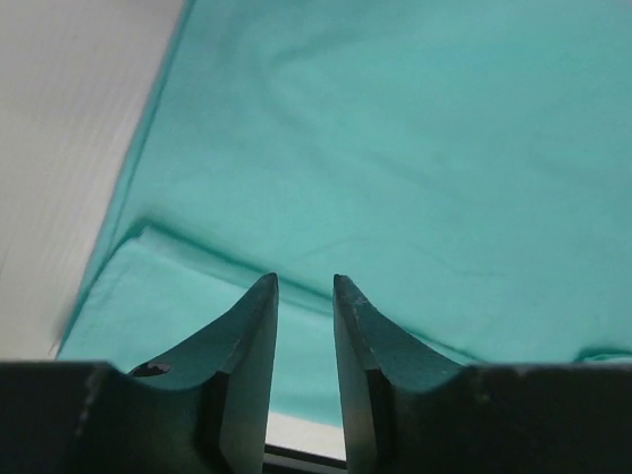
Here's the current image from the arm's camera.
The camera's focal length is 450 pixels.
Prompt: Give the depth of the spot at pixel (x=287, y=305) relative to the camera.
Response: 28.1 cm

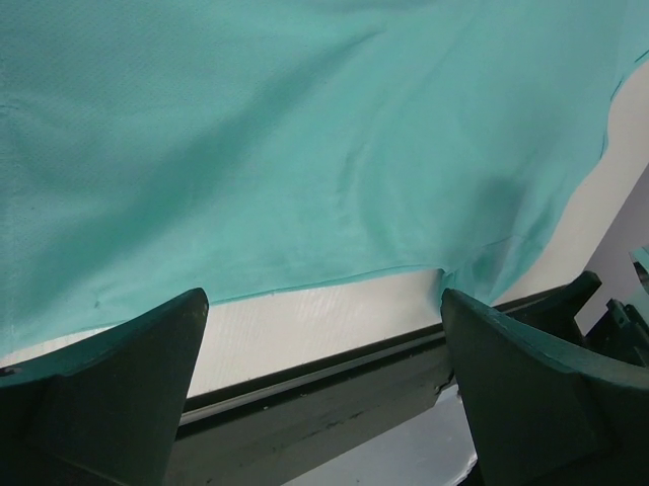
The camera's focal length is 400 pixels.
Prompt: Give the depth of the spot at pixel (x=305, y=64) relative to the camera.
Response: 19.8 cm

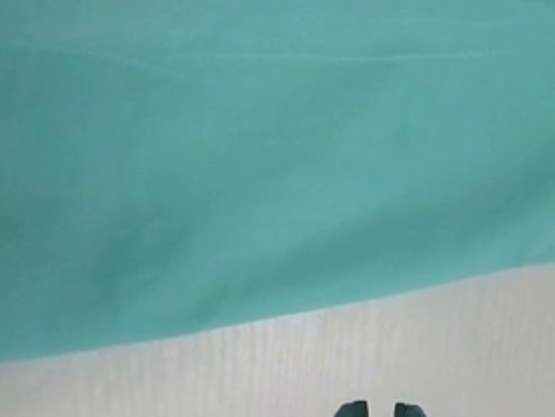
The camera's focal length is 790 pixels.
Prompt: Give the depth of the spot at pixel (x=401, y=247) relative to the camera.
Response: 27.1 cm

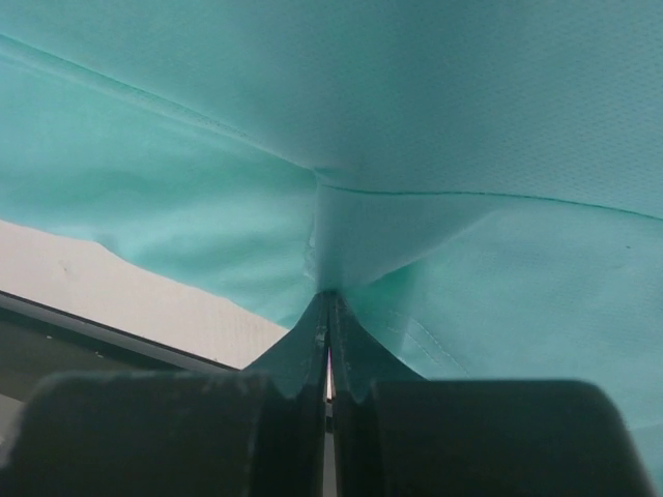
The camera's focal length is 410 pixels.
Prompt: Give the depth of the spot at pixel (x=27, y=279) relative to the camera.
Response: 24.1 cm

